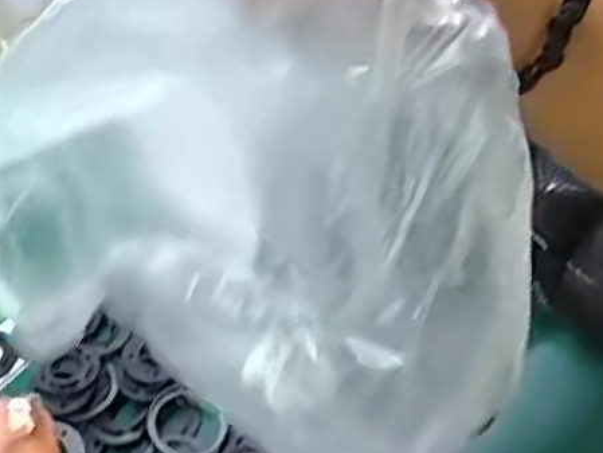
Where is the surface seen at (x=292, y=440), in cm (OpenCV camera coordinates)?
(-0.4, 8.5, 31.5)

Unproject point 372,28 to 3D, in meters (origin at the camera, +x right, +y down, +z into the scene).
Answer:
(0.018, -0.053, 0.222)

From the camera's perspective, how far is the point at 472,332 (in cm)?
28.7

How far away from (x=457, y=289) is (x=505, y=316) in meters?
0.024

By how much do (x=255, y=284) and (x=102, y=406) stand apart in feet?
0.755

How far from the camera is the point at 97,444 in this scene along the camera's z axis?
494 mm

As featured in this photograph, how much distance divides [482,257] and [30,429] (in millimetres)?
182

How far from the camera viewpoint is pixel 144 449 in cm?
49.1

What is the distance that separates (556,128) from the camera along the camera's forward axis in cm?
39.1

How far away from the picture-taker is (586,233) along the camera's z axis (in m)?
0.555

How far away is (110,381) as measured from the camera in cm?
52.1

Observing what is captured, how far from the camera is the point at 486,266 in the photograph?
11.11 inches

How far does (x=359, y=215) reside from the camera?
0.277m

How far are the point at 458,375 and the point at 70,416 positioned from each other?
302 millimetres

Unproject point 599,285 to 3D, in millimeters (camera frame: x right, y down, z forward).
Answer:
(196, 40, 560)

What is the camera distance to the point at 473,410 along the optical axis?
11.59 inches
